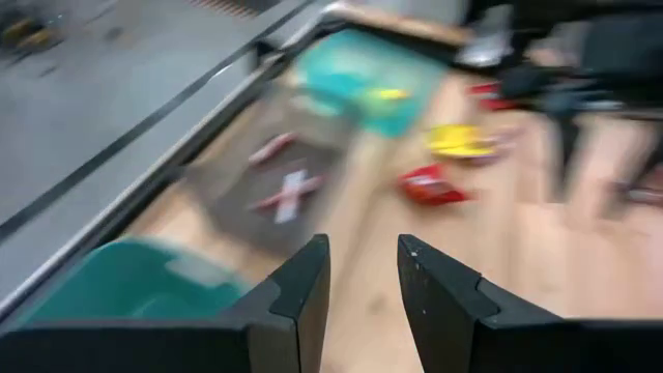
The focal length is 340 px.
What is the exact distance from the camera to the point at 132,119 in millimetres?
1801

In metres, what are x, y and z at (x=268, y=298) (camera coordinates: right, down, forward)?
(-0.013, 0.021, 0.064)

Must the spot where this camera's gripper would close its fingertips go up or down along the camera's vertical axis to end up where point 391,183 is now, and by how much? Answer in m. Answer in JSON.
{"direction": "up", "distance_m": 0.026}

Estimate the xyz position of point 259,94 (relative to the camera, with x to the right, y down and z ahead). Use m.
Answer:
(-0.113, -0.143, 0.505)

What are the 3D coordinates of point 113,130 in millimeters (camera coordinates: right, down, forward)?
(-1157, -312, 1741)

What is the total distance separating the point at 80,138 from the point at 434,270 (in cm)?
210.6

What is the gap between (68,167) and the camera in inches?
61.64

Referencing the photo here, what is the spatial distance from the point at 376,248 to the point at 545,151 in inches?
12.18

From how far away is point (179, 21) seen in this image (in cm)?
252.7

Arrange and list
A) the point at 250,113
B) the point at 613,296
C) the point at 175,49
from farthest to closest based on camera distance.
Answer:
the point at 175,49
the point at 250,113
the point at 613,296

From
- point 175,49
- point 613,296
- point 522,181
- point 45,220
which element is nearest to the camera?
point 613,296

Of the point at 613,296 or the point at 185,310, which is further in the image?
the point at 613,296

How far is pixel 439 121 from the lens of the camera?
20.33 inches

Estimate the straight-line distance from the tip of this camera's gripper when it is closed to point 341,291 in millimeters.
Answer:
238

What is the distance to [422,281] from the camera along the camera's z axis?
8.3 cm

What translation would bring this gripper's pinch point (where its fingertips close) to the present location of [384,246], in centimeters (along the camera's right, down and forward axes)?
(4.5, 4.3, 26.0)

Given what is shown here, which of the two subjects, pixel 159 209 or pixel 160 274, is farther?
pixel 159 209

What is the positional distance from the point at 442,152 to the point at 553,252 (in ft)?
0.580

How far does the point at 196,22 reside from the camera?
2.529 meters

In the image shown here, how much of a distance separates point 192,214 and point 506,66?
1.843 ft

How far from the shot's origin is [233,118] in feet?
1.572

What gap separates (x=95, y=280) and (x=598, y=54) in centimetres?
39.2

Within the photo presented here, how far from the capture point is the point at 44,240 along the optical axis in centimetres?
131.5

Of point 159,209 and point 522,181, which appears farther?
point 522,181

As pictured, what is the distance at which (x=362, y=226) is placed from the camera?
15.12 inches

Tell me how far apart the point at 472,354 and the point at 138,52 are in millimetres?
2722

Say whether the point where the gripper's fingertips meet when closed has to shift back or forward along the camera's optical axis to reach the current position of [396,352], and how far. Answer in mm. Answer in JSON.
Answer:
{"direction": "forward", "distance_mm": 188}
